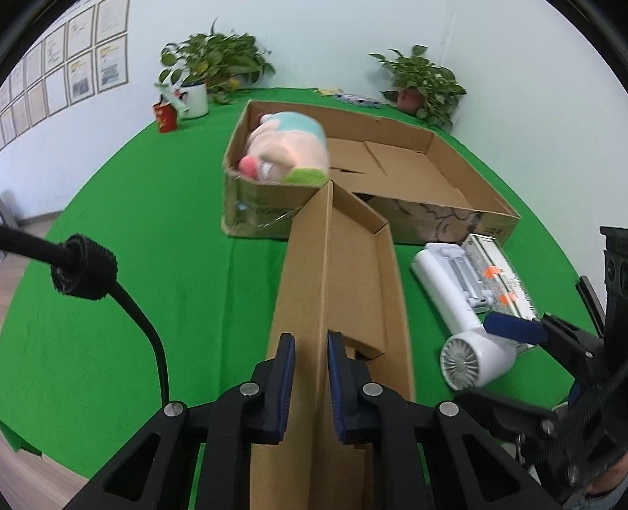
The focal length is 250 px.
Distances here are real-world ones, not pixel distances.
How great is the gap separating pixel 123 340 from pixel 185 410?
0.642 ft

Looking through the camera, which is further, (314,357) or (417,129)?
(417,129)

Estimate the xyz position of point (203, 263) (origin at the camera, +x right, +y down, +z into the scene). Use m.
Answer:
(-0.123, 0.008, 0.262)

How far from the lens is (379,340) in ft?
0.60

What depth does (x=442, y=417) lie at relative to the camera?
57 millimetres

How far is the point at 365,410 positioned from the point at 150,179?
0.48 meters

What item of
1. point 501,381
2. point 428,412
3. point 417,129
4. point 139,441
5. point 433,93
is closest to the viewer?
point 139,441

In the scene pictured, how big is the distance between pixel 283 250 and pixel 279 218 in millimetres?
37

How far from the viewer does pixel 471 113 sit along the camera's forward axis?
0.79 metres

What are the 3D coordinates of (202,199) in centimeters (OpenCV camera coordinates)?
(-16.5, -8.5, 34.3)

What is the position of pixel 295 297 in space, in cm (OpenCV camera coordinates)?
(-1.2, 2.9, 16.7)

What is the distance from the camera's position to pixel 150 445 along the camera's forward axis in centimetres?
4.4

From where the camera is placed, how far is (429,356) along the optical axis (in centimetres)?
21.9

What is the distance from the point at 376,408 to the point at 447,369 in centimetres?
18.0

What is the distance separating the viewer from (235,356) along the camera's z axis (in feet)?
0.65

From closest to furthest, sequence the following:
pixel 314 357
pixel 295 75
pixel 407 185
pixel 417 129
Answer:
pixel 314 357 → pixel 407 185 → pixel 417 129 → pixel 295 75

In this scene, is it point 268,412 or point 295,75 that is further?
point 295,75

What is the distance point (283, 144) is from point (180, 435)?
298 mm

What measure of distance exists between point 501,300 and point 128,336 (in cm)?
40.9

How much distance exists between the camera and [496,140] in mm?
694

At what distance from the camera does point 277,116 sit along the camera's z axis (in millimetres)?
332

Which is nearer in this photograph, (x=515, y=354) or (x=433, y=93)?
(x=515, y=354)

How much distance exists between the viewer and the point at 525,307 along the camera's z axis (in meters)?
0.22
